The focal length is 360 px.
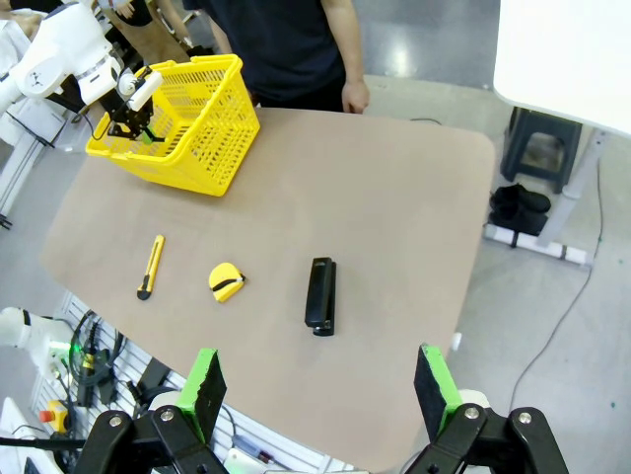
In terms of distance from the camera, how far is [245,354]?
0.57 metres

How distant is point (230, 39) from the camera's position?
2.831ft

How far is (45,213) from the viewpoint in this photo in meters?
2.62

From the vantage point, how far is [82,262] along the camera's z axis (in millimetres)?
815

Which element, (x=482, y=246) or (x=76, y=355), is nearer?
(x=76, y=355)

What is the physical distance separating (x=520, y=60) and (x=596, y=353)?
3.853 feet

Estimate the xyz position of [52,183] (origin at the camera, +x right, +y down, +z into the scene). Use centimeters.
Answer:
(-255.1, -61.0, 277.9)

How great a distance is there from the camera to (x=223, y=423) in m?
0.69

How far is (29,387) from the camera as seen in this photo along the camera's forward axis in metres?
1.85

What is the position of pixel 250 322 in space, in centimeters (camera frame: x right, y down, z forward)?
(-11.0, 12.9, 59.2)

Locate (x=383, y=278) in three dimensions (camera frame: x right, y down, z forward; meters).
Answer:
(0.105, 0.051, 0.549)

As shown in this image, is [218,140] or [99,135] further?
[99,135]

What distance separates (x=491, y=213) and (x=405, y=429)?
3.965ft

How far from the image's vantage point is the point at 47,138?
3.04m

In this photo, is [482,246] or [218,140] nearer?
[218,140]

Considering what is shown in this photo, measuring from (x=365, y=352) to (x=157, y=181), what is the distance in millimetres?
590

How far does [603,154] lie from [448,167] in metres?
1.48

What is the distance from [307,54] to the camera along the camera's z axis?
33.34 inches

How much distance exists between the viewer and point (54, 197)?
2.66 metres

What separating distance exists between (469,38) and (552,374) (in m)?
2.00

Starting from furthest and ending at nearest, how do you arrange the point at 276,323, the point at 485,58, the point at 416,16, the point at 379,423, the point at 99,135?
the point at 416,16 → the point at 485,58 → the point at 99,135 → the point at 276,323 → the point at 379,423

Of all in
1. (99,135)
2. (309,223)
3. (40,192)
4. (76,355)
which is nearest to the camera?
(309,223)

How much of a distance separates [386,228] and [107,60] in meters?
0.56
